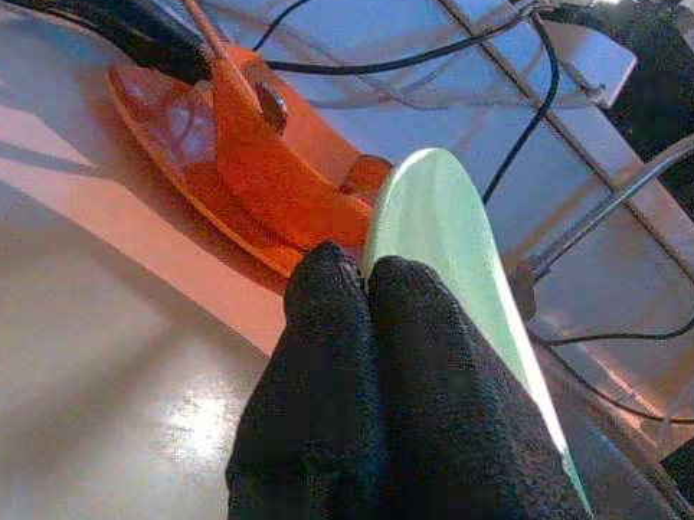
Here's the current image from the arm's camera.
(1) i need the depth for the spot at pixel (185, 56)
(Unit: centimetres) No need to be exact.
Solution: 41 cm
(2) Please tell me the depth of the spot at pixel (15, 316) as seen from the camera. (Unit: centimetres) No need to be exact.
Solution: 16 cm
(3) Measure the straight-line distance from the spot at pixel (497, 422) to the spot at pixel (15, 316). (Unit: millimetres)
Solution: 142 mm
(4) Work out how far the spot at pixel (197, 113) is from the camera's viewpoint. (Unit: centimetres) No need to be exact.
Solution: 36 cm
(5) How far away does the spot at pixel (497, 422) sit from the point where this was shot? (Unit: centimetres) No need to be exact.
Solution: 6 cm
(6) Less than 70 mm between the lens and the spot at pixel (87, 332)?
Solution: no
